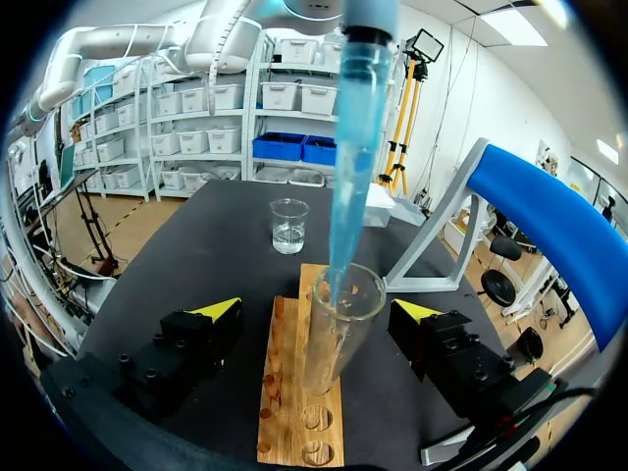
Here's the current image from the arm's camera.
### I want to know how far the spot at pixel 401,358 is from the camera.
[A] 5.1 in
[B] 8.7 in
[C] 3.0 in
B

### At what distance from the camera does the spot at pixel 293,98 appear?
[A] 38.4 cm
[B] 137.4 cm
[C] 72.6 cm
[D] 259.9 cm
B

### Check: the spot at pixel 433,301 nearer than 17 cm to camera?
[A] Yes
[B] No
B

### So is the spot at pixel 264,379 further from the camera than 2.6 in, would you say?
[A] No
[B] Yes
B

